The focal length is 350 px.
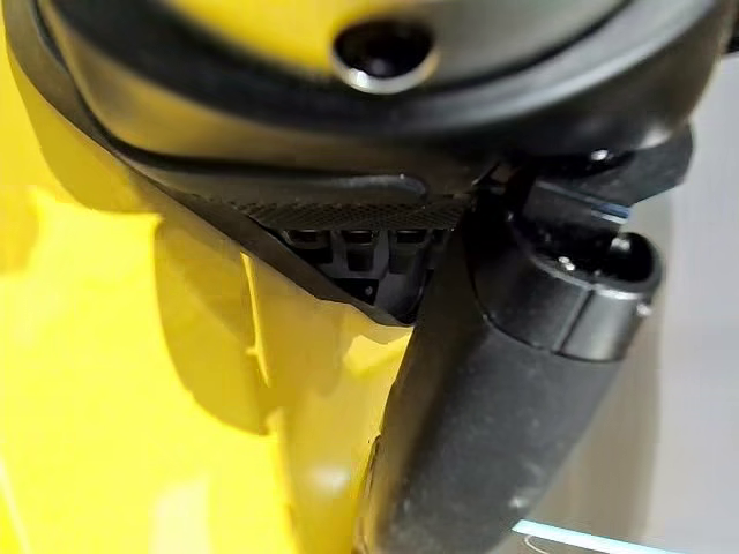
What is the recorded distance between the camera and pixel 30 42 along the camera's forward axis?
2.84 inches

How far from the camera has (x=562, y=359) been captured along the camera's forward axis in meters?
0.056

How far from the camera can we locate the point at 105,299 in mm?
105

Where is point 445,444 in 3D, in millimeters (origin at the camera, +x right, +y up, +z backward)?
(12, -30, -69)

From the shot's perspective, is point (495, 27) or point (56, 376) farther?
point (56, 376)

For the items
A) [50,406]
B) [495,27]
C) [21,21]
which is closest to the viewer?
[495,27]

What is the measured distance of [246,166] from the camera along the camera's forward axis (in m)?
0.057

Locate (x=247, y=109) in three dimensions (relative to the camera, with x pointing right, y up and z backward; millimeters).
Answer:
(-18, 24, -47)

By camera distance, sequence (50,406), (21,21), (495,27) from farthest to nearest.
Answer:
(50,406), (21,21), (495,27)

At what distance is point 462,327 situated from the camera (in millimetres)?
63

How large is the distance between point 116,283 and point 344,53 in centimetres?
10.2

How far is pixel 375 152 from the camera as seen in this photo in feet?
0.167

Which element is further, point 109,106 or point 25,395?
point 25,395

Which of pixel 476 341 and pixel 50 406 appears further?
pixel 50 406

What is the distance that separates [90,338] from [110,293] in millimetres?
14

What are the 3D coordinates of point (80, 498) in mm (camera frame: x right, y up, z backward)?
(-89, -60, -101)

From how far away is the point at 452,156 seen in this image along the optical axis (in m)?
0.052

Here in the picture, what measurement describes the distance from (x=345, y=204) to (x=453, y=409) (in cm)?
4.3

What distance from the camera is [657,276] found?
0.174 ft

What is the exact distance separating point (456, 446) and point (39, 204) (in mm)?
119

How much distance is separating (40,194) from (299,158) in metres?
0.086

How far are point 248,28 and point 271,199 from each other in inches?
1.03

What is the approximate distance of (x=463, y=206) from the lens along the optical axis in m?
0.067
